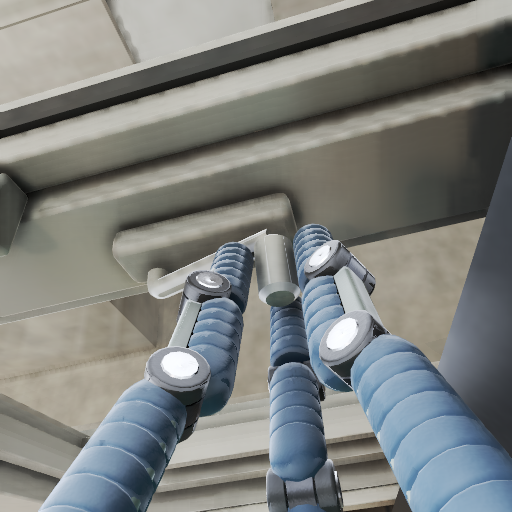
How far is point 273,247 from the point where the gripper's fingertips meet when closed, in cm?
1.5

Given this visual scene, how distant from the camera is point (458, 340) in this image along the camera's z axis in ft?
0.447

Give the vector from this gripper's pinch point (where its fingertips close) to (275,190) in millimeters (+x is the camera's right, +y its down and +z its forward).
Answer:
(0, -42, 39)

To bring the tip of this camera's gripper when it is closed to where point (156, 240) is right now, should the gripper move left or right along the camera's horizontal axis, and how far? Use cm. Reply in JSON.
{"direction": "left", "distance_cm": 5.6}

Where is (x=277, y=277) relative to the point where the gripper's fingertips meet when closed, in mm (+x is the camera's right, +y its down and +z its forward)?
(-1, -3, -7)

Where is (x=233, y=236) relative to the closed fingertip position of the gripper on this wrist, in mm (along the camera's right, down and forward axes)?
(-19, -20, 36)

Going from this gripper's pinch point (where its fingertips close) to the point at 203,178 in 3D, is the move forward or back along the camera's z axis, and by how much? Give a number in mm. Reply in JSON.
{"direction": "forward", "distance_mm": 29}

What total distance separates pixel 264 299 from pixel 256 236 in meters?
0.030

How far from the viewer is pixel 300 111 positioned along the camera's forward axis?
19.2cm

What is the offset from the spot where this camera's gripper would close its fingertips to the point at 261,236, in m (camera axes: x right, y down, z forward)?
(-0.007, -0.019, 0.012)

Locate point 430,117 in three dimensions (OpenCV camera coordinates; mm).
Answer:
(73, -58, 181)

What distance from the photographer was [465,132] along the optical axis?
0.616 ft

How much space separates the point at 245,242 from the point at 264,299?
0.099ft

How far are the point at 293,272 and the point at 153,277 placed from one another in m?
0.074

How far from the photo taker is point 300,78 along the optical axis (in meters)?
0.181

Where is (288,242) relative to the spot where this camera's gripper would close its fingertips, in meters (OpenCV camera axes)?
(0.004, -0.016, 0.007)

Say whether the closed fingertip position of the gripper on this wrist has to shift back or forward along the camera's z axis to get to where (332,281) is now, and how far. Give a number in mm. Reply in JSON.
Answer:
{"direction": "back", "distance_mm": 44}

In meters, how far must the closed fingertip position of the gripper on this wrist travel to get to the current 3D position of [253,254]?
0.021

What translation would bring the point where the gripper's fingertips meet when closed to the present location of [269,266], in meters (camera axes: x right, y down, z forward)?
(-0.004, -0.007, -0.003)

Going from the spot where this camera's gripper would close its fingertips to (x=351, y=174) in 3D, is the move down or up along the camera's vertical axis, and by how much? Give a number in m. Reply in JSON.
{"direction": "up", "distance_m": 0.049}
